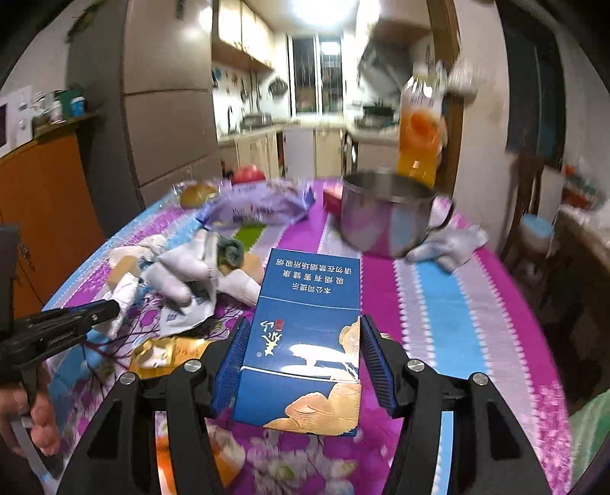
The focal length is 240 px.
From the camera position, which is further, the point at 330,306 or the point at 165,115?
the point at 165,115

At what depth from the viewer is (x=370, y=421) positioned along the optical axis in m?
0.140

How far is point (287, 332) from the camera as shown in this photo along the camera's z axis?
10.9 centimetres

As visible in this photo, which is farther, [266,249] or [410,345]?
[266,249]

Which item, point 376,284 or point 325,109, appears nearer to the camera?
point 376,284

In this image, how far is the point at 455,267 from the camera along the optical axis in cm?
27.7

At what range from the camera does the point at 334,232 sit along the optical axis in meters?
0.371

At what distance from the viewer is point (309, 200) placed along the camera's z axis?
379 millimetres

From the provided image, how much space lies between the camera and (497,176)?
1.009 m

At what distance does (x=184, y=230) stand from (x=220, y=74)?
2571mm

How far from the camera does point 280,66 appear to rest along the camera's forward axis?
2.439m

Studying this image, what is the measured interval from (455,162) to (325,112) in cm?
253.3

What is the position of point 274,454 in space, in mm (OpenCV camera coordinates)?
(-21, 138, 121)

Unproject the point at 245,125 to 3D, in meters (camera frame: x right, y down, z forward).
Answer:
(-0.754, -1.709, 2.562)

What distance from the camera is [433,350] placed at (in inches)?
7.35

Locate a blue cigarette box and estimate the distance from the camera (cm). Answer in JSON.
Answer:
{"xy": [311, 282], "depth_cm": 13.0}

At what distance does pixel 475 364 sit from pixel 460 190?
1.331 meters

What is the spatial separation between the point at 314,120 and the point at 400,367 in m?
3.446
